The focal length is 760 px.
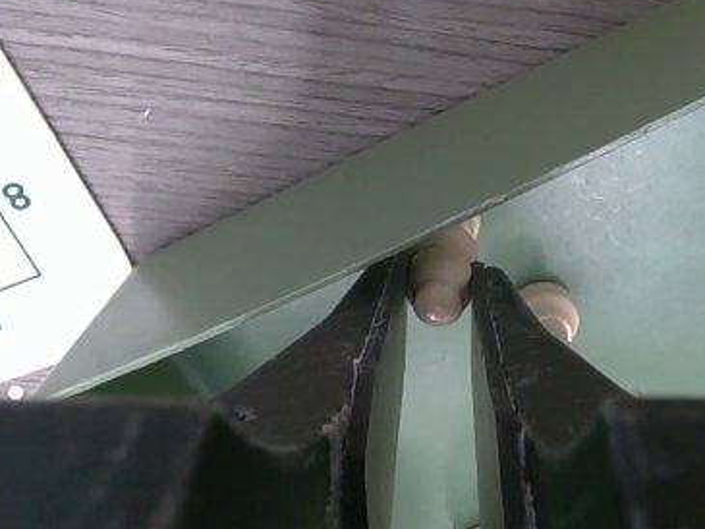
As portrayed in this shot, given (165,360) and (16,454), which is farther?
(165,360)

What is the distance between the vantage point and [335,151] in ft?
0.546

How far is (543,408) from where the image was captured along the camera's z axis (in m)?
0.077

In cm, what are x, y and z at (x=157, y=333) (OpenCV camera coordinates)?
(-3.1, 1.1, 12.8)

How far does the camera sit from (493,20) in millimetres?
150

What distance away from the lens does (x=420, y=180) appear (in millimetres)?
127

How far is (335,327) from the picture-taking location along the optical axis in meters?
0.108

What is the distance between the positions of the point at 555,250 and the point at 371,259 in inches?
2.96

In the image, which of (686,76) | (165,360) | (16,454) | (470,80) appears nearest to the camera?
(16,454)

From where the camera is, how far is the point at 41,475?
35 millimetres

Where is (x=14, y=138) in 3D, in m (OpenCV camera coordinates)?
(-0.072, -0.027, 0.169)

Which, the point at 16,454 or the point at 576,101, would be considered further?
the point at 576,101

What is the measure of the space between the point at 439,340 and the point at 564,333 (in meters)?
0.034

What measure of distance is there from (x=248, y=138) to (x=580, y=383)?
0.103 m

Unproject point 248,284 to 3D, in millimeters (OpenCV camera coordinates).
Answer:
(-16, 3, 126)

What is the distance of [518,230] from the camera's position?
17.0cm

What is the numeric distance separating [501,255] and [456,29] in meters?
0.053

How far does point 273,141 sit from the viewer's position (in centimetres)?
16.6

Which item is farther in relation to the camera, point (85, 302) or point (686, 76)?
point (85, 302)

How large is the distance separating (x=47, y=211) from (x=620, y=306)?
0.133 metres

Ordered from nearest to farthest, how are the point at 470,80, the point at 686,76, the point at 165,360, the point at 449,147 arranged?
the point at 686,76 → the point at 449,147 → the point at 470,80 → the point at 165,360

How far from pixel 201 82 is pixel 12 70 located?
1.52 inches

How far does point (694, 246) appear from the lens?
0.551 feet
